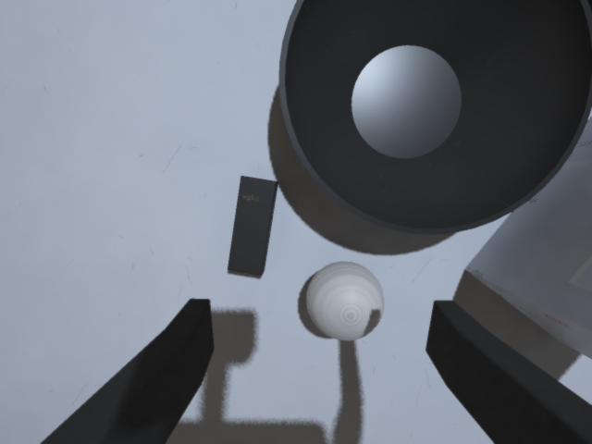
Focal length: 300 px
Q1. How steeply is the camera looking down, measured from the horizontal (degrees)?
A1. 84

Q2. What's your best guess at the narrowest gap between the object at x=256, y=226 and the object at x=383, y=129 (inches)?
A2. 1.1

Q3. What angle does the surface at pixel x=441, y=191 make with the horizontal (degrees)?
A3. 44

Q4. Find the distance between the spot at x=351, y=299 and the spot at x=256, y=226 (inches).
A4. 2.6

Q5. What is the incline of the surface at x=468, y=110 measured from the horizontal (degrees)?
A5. 36

